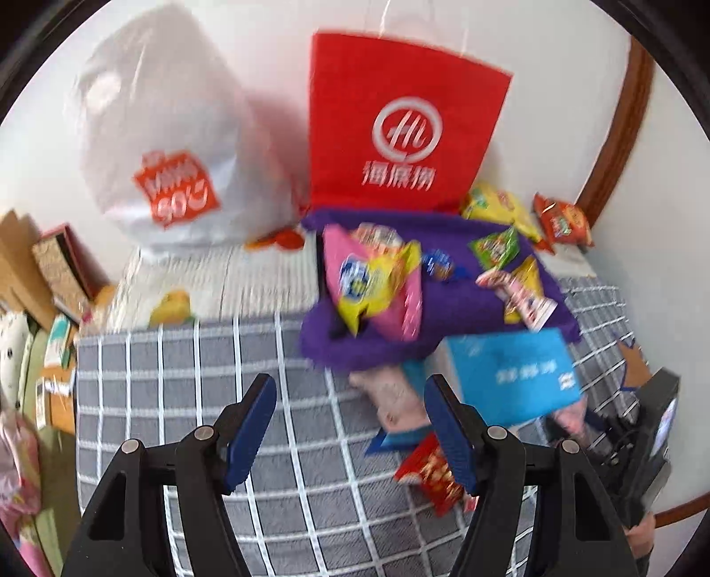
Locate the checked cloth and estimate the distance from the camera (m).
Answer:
(177,377), 0.219 m

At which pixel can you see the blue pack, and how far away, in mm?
(510,377), 197 mm

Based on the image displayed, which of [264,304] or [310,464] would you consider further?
[264,304]

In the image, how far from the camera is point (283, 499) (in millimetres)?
176

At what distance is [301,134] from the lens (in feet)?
1.14

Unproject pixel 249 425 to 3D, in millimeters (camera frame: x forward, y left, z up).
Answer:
(81, 34, -39)

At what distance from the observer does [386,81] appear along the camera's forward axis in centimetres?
21.4

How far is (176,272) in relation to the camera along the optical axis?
11.91 inches

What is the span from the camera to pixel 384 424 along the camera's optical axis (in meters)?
0.20

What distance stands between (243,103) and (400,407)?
0.33 meters

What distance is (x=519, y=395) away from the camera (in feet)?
0.62

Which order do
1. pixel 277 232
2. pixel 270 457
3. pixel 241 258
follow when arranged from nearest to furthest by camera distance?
pixel 270 457 → pixel 241 258 → pixel 277 232

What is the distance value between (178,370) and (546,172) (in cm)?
74.0

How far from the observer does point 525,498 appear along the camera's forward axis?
17.8 cm

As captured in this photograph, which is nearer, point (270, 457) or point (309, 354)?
point (270, 457)

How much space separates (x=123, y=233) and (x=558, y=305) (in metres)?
0.59

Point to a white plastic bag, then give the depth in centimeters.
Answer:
(164,155), 19.1 centimeters

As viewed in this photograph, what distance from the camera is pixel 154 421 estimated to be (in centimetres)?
19.3

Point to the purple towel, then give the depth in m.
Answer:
(451, 302), 0.311 m

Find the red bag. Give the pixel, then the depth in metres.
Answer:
[399, 124], 0.261 metres

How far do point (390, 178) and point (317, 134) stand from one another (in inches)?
4.39

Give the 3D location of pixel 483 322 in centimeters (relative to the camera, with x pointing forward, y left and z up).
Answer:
(30.0, -15.9, -1.7)
